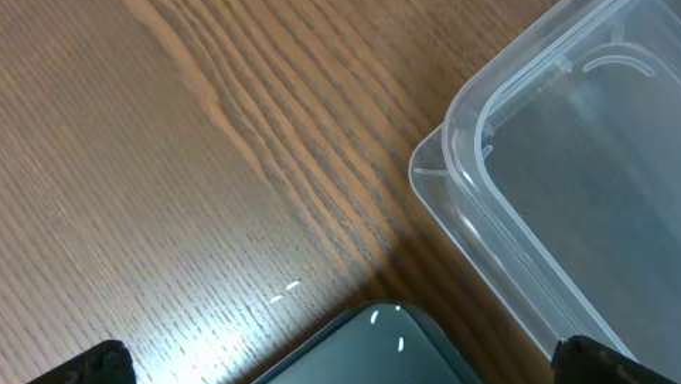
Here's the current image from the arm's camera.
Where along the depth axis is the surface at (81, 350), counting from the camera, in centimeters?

The camera is 23.2 cm from the surface at (81, 350).

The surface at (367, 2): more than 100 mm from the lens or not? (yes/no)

Yes

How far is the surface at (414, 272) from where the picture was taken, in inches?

I'd say 8.7 in.

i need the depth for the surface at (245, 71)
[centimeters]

23.5 cm.

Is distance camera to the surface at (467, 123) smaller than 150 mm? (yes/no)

No

